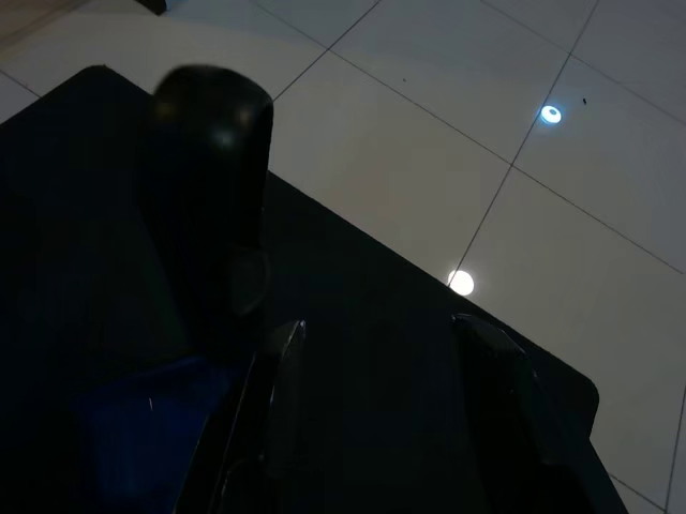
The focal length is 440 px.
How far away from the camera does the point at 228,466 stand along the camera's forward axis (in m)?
0.067

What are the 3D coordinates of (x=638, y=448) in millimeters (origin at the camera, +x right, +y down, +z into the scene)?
(614, 411, 898)

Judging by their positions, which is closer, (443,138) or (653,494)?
(653,494)

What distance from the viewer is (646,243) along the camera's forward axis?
117.1cm

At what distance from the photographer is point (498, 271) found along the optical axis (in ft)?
3.381

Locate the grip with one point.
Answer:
(209, 183)

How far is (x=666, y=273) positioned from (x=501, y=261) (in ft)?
1.584

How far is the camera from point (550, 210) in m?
1.157

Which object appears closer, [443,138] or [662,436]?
[662,436]

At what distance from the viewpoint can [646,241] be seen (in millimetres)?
1174

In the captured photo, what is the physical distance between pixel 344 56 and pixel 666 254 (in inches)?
41.78

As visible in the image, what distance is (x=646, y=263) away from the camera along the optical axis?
1141 millimetres

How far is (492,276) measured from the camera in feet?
3.342

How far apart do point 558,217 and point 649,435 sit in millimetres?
538

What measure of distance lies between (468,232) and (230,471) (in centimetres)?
105.4

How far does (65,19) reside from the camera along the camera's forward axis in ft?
3.670

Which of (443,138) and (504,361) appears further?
(443,138)

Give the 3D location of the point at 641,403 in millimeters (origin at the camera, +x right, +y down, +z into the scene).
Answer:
(648, 331, 937)
